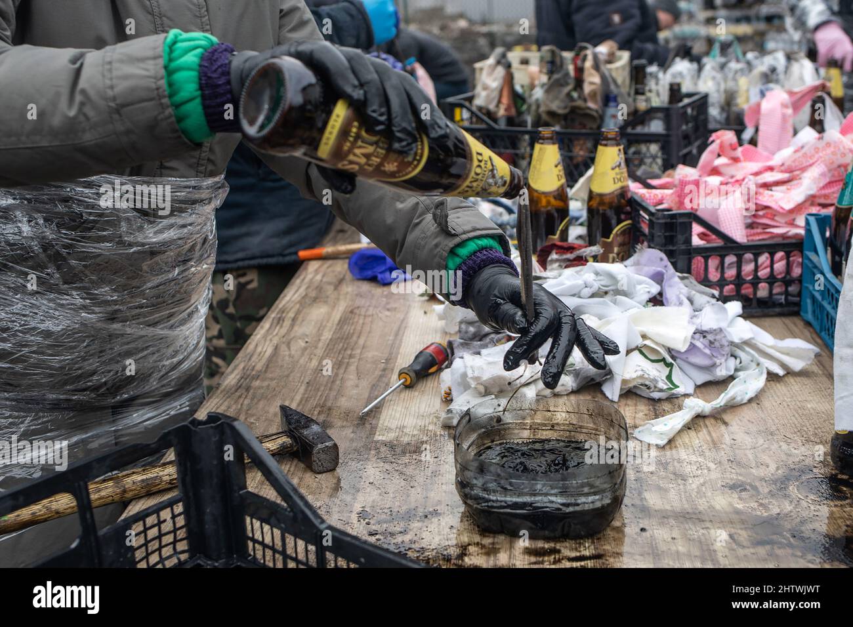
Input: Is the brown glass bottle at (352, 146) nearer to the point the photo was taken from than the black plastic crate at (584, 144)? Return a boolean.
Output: true
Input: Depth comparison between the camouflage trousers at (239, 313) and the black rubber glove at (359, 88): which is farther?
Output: the camouflage trousers
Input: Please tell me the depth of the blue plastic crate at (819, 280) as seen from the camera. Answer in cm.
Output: 151.8 centimetres
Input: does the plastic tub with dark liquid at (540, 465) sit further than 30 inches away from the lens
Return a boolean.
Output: true
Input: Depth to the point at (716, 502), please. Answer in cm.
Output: 118.4 centimetres
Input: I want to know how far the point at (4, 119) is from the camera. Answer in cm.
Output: 105.5 centimetres
